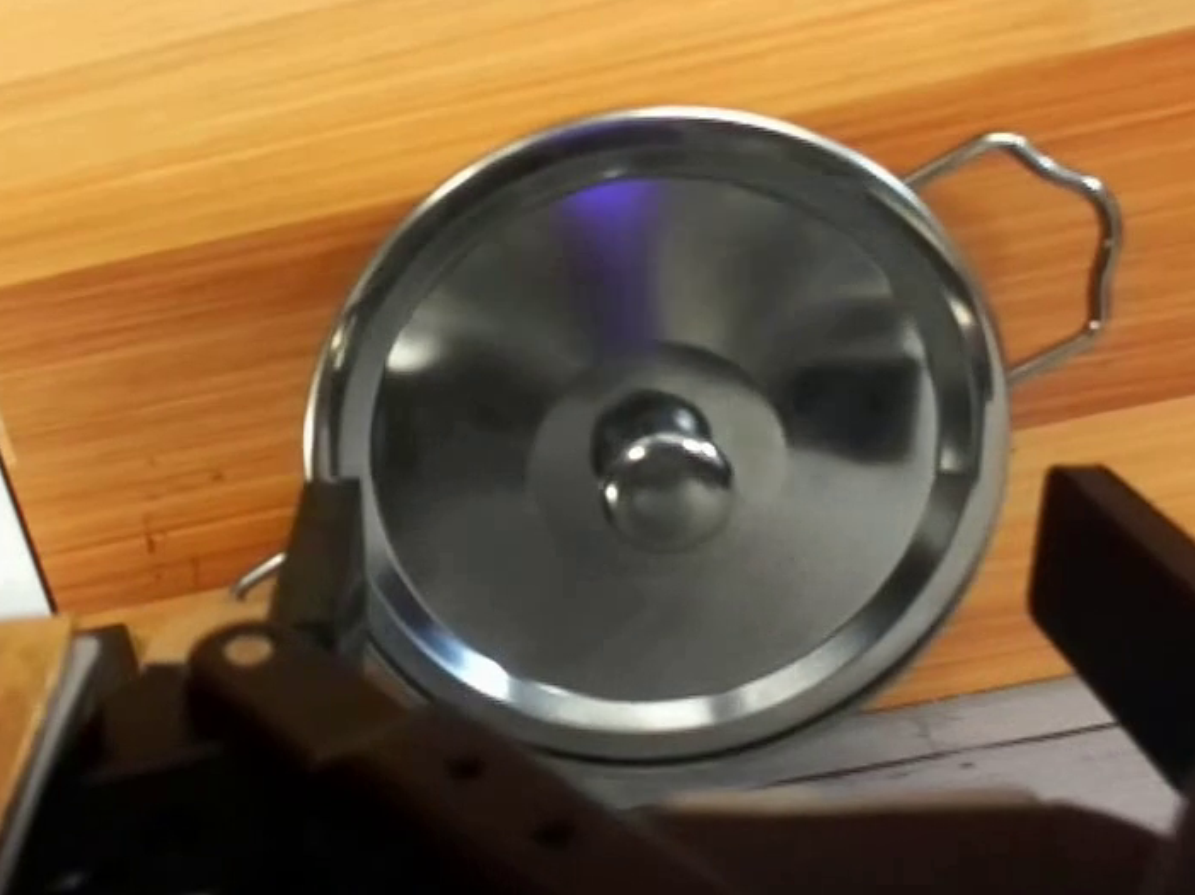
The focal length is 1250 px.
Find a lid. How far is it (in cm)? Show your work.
Pixel: (665, 394)
Endpoints: (551, 132), (777, 732)
Span in pixels = √((777 - 551)² + (732 - 132)²) = 641 px
Actual span ≈ 9.9 cm
Distance from the camera = focal length · actual span / span in pixels = 1250 · 9.9 / 641 = 19.3 cm
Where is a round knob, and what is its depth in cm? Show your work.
Pixel: (665, 467)
Endpoints: (618, 406), (697, 541)
Span in pixels = √((697 - 618)² + (541 - 406)²) = 156 px
Actual span ≈ 2.4 cm
Distance from the camera = focal length · actual span / span in pixels = 1250 · 2.4 / 156 = 19.2 cm
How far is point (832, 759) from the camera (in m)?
0.218
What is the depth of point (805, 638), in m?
0.194
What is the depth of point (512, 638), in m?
0.195
